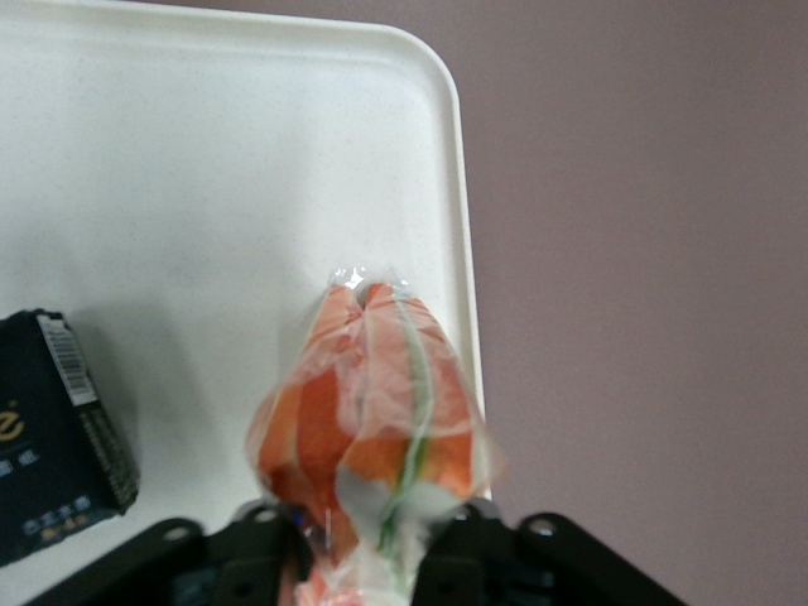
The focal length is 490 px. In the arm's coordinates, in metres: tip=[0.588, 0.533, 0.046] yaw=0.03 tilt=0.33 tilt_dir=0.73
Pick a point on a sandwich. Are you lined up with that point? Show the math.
Sandwich: at (366, 403)
Spot straight below the gripper: (379, 470)
Offset right in the picture ≈ -0.009 m
Offset up in the picture ≈ 0.025 m
Picture right, in the arm's axes = (cos(yaw), sin(yaw)) = (cos(0.03), sin(0.03)) = (1.000, 0.030)
Picture up, in the arm's axes = (-sin(yaw), cos(yaw)) = (-0.030, 1.000)
Move = offset right × picture right + offset up × picture up = -0.009 × (1.000, 0.030) + 0.025 × (-0.030, 1.000) = (-0.010, 0.025) m
New position = tip + move = (0.588, 0.533) + (-0.010, 0.025) = (0.578, 0.558) m
Distance to move = √((-0.010)² + 0.025²) = 0.027 m
Lined up (within 0.02 m)? 0.027 ≥ 0.02, so no
